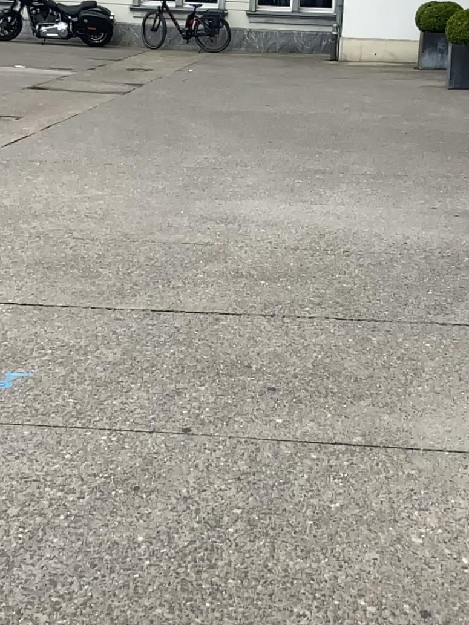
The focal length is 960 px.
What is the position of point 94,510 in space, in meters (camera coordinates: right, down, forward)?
(-0.37, 0.53, 2.62)

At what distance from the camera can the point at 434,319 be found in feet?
13.2

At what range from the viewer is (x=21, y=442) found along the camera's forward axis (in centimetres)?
298

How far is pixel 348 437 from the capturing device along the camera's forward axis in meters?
3.03

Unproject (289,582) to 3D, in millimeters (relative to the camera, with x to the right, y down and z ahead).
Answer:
(132, 640, 2318)

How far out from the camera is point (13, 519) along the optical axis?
2.57 m

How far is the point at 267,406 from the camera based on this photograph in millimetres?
3249

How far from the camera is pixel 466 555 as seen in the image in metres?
2.42

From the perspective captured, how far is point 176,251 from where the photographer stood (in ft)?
16.3

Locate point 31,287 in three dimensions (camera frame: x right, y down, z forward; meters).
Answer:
(-0.91, -0.11, 4.39)

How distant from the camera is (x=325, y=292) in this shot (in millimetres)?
4354

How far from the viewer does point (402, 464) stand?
2.87 metres
